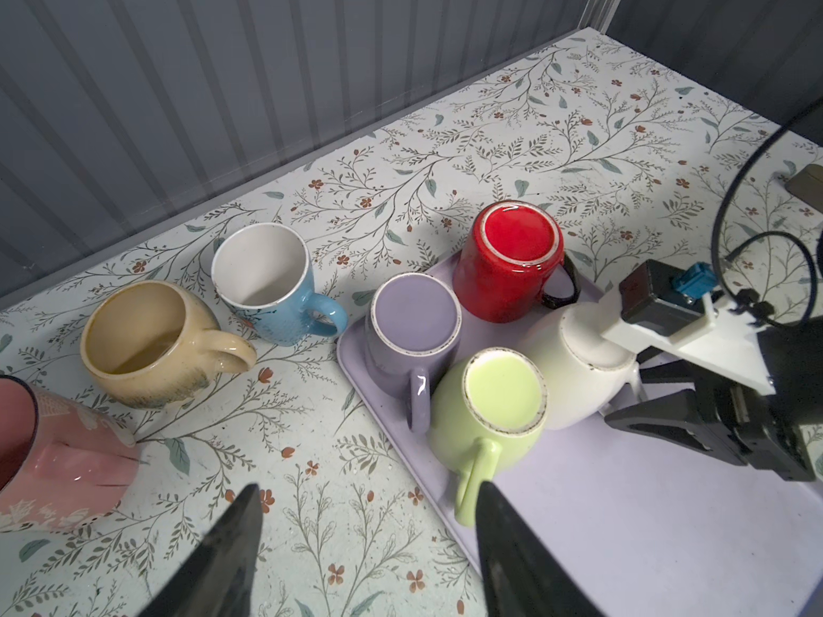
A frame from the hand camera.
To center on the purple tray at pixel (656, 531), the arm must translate right.
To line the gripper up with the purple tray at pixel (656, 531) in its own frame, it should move 23.3 centimetres to the right and 19.5 centimetres down.
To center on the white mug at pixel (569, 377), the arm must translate right.
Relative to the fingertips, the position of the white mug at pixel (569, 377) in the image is higher.
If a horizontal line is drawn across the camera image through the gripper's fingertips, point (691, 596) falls below it.
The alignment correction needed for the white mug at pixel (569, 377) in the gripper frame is 15.8 centimetres to the right and 8.7 centimetres down.
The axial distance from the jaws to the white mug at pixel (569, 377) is 15.8 centimetres.
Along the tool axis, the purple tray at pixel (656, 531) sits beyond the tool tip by 11.3 centimetres.
